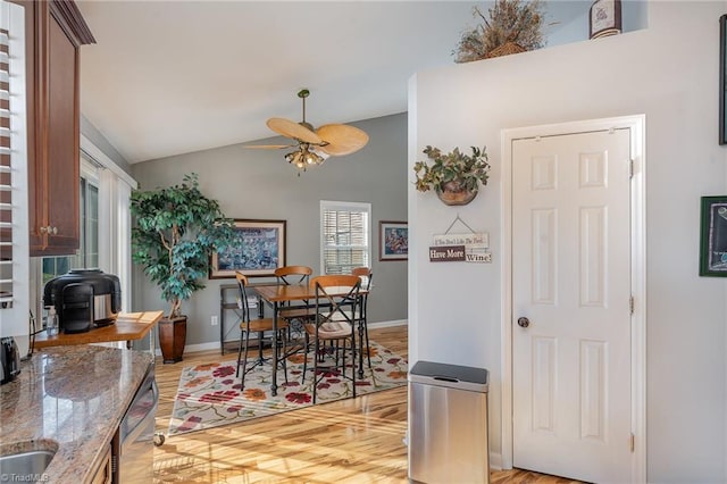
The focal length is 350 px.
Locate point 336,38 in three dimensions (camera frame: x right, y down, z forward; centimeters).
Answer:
(-20, -151, 261)

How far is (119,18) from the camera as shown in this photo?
1.76 m

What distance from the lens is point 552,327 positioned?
2102 millimetres

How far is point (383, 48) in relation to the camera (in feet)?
9.76

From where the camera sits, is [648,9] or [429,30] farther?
[429,30]

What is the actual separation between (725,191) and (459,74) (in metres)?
1.56

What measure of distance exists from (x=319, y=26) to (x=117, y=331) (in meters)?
2.35

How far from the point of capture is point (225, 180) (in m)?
4.67

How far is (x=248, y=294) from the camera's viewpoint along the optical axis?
188 inches

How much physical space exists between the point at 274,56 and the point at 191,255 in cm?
245

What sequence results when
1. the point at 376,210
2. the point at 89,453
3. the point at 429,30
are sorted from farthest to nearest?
the point at 376,210, the point at 429,30, the point at 89,453

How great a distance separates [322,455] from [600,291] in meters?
2.02

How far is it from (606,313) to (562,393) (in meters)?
0.54

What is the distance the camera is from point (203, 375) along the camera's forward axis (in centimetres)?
373

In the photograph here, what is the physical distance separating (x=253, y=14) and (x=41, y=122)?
127 cm

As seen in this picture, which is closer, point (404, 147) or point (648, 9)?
point (648, 9)

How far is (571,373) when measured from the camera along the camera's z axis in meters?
2.07

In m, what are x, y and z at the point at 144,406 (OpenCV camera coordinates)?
(-0.88, 0.66, 1.42)

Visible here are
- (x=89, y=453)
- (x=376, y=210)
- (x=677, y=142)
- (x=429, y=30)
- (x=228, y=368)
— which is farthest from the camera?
(x=376, y=210)

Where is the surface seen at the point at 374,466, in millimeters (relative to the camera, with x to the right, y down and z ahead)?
(69, 1436, 2260)

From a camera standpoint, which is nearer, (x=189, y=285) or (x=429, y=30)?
(x=429, y=30)

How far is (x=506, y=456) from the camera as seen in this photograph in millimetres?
2176

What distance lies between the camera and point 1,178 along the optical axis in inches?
41.8
